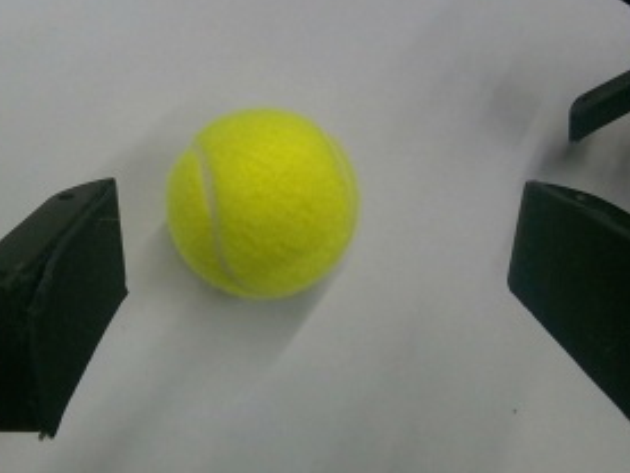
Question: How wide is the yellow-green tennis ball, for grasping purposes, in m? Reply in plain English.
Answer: Probably around 0.060 meters.

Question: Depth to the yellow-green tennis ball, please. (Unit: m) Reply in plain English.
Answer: It's about 0.145 meters away.

